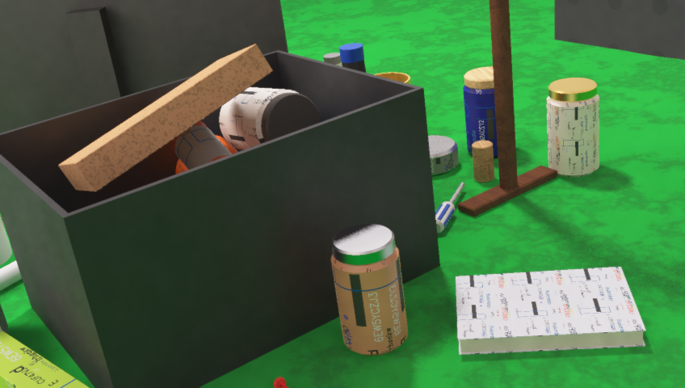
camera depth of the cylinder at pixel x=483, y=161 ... 117.3 cm.
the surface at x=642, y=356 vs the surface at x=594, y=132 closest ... The surface at x=642, y=356.
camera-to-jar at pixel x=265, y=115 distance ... 96.1 cm.
